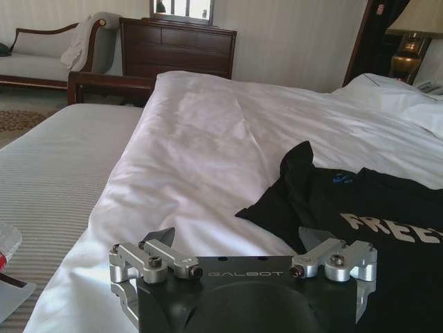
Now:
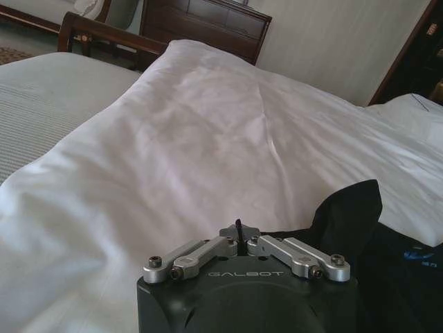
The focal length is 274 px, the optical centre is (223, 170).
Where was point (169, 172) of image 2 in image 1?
[193, 164]
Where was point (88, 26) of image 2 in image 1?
[87, 78]
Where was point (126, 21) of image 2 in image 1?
[107, 64]
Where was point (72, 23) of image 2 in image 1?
[75, 79]
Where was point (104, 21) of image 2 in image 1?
[91, 68]
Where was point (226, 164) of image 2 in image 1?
[225, 153]
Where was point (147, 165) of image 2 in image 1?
[180, 163]
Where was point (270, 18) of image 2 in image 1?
[235, 32]
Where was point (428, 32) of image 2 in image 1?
[378, 13]
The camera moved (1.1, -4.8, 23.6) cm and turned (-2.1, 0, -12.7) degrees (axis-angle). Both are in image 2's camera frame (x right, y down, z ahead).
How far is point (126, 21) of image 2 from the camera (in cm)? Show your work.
Match in image 1: (107, 64)
Lens distortion: small
With the camera's turn undone = (107, 64) rotated by (2.1, 0, 12.7) degrees = (133, 29)
Disparity in y = 29 - 21 = 8 px, too small to triangulate
Estimated depth ≈ 269.2 cm
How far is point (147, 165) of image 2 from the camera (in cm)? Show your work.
Match in image 1: (180, 163)
Lens distortion: small
With the camera's turn undone = (180, 163) rotated by (2.1, 0, 12.7) degrees = (184, 144)
Disparity in x = 184 - 147 = 37 px
Pixels from centre = 184 - 223 = -39 px
Depth = (focal length * move right - pixels from centre * move ahead) / disparity = (274 * 1.1 - (-39) * 23.6) / 37 = (301.4 - (-920.4)) / 37 = 1221.8 / 37 = 33.0 cm
